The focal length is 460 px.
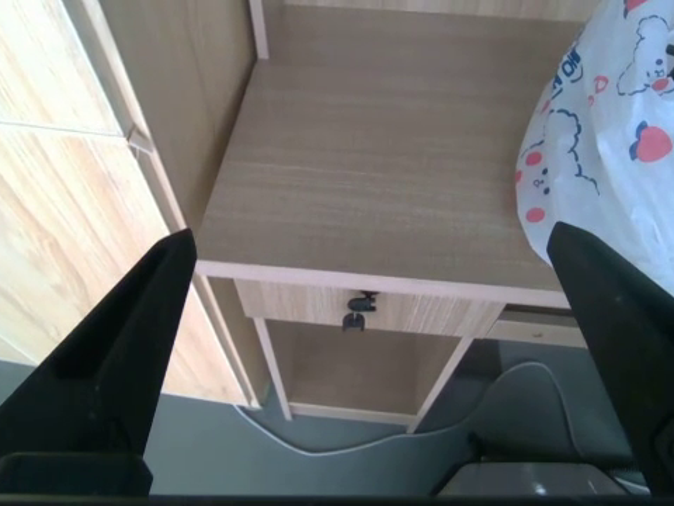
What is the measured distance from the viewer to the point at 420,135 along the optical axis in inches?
22.06

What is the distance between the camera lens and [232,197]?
1.623 feet

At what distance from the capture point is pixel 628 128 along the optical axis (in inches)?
14.41

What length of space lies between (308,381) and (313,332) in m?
0.116

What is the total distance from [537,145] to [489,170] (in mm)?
62

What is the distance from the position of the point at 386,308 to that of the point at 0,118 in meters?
0.401

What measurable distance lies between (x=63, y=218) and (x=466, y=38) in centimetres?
58.0

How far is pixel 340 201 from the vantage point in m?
0.495

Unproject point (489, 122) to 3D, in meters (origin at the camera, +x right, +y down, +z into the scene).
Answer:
(0.183, -0.156, 0.576)

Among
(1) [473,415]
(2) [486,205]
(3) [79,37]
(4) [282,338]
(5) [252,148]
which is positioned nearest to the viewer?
(3) [79,37]

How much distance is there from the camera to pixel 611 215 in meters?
0.386

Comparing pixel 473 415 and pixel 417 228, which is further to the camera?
pixel 473 415

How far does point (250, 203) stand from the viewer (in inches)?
19.35

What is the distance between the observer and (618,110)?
37.2 centimetres

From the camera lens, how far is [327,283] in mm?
459

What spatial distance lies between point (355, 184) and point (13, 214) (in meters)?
0.374

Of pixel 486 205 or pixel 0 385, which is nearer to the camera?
pixel 486 205

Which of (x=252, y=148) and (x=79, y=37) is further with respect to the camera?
(x=252, y=148)

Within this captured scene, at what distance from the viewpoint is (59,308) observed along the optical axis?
69.3cm

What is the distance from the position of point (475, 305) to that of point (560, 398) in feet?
2.511

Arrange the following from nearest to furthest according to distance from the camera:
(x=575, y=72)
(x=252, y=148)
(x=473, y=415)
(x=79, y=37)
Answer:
1. (x=79, y=37)
2. (x=575, y=72)
3. (x=252, y=148)
4. (x=473, y=415)

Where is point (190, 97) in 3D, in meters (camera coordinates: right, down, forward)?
(-0.149, -0.156, 0.472)

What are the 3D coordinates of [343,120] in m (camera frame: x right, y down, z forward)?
(0.006, -0.159, 0.572)
